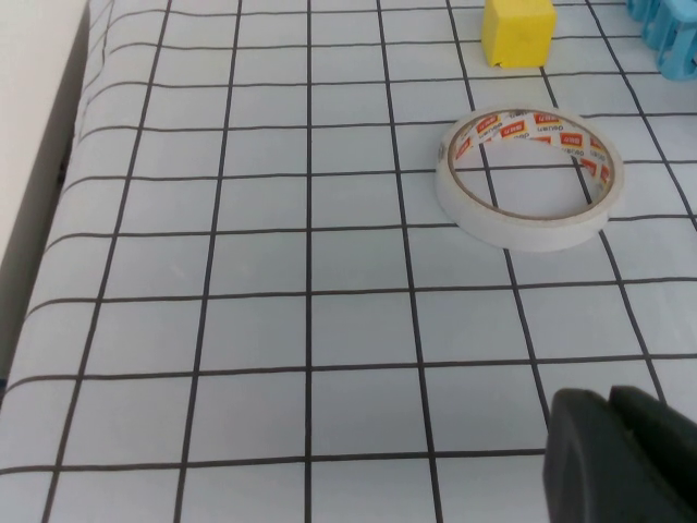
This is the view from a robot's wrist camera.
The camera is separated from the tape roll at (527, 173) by 15 inches.
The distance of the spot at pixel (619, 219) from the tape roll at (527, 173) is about 2 inches.
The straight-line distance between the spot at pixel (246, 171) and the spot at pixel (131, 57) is 6 inches.
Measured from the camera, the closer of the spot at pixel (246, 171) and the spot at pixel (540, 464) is the spot at pixel (540, 464).
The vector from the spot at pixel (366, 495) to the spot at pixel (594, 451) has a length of 7 inches.
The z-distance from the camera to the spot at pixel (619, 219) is 14 inches.
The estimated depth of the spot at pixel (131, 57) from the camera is 18 inches.
